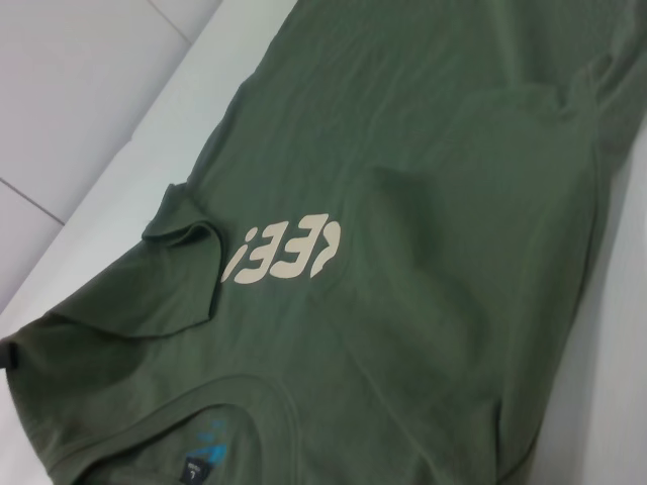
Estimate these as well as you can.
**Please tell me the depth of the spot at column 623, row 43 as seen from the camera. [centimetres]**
Estimated at 32.8 cm.

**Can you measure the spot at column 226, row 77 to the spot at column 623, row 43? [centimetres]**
About 56.6 cm.

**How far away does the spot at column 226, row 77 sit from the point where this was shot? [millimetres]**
About 802 mm from the camera.

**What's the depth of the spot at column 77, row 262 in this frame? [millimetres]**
749 mm.

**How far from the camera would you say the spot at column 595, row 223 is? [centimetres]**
About 29.2 cm.

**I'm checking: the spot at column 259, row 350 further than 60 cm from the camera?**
No.

